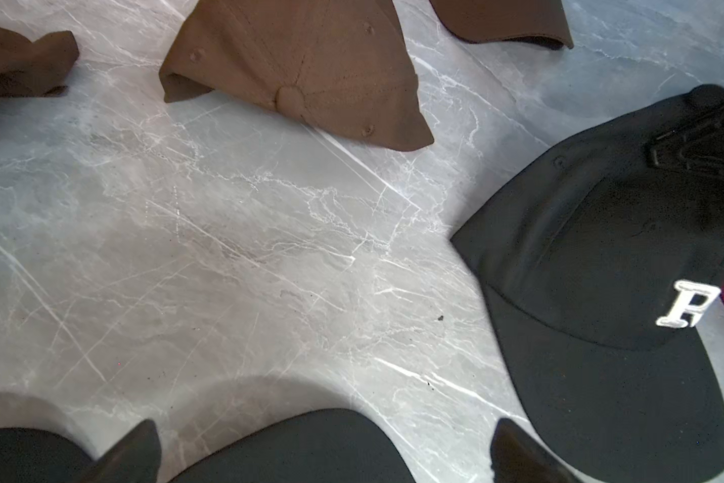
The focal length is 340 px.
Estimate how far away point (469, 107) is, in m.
0.315
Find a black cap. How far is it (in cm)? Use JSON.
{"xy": [600, 234], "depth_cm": 21.5}
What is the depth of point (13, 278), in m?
0.206
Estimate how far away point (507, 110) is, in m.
0.322
